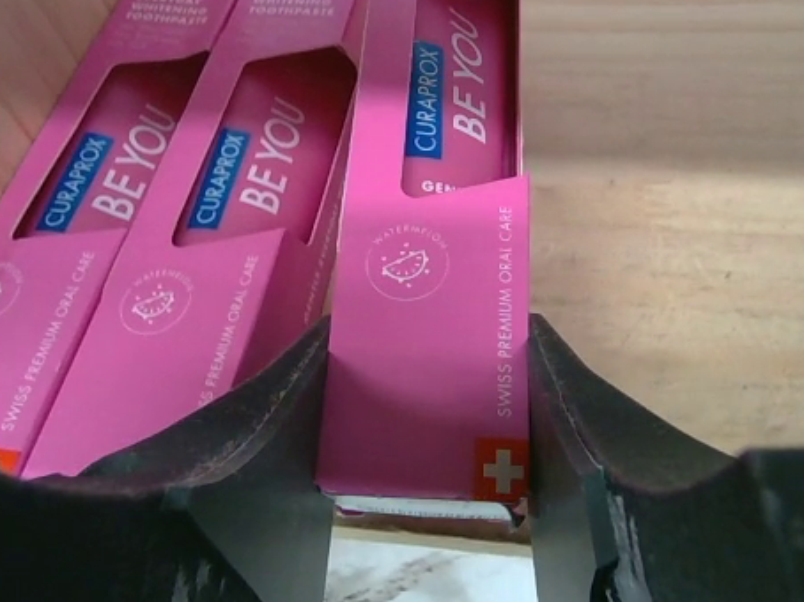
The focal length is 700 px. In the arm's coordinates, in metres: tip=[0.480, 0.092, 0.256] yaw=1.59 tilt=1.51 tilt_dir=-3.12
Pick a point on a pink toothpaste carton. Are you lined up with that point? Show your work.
Pink toothpaste carton: pixel (425, 425)
Going straight down, the gripper lands at: (431, 331)
Gap right in the image: about 0.001 m
Gap up in the image: about -0.029 m
Image right, in the arm's axes = (cos(yaw), sin(yaw)) = (cos(1.59), sin(1.59)) = (-0.019, 1.000)
Image up, in the arm's axes = (-sin(yaw), cos(yaw)) = (-1.000, -0.019)
Move = gap right * image right + gap up * image up = 0.001 * (-0.019, 1.000) + (-0.029) * (-1.000, -0.019) = (0.029, 0.002) m
Target = tip + move = (0.480, 0.092) + (0.029, 0.002) = (0.509, 0.094) m
Distance to move = sqrt(0.029^2 + 0.002^2) = 0.029 m
Lined up (within 0.02 m)? 0.029 >= 0.02, so no
